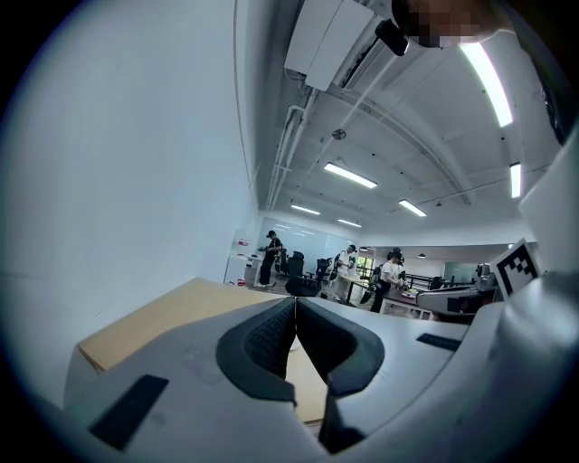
Q: What's the distance from my viewpoint to the point at (359, 155) (centimeters)? Reply in plain English.
A: About 270 centimeters from the camera.
Q: what depth is the point at (278, 117) at
Give it in centimeters. Reply in plain English.
A: Roughly 206 centimeters.
Q: What's the as-the-crow-flies distance from the point at (352, 155) to the point at (359, 155) (centimeters)? Reply in plain English.
A: Estimated: 17 centimeters.
Q: If I drew a straight line from the point at (278, 117) to the point at (266, 209), how long would it be (centimeters)? Reply in plain English.
A: Around 327 centimeters.
Q: ok so the point at (331, 189) and the point at (352, 155), which one is further away from the camera in this shot
Reply in plain English.
A: The point at (331, 189) lies farther out.
